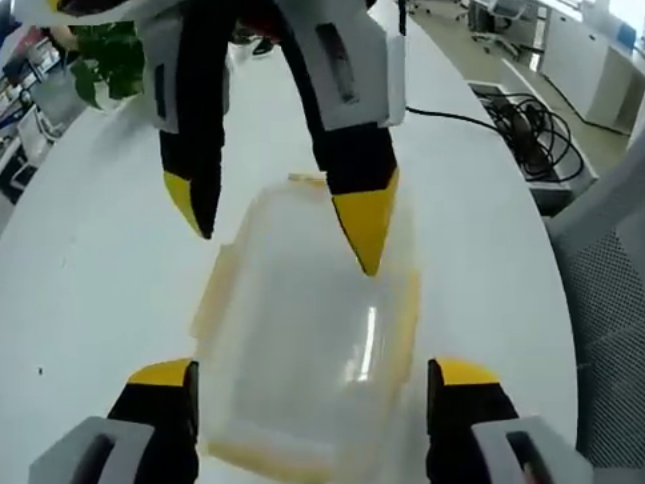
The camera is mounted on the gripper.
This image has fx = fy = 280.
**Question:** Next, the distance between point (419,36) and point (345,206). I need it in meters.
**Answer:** 0.638 meters

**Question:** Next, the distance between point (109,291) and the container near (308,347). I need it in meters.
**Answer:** 0.253 meters

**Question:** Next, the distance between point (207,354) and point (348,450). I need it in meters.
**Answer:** 0.137 meters

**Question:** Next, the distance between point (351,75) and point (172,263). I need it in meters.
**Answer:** 0.270 meters

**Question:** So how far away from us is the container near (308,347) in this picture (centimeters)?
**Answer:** 20.5 centimeters

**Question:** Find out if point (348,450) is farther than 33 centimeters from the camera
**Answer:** No

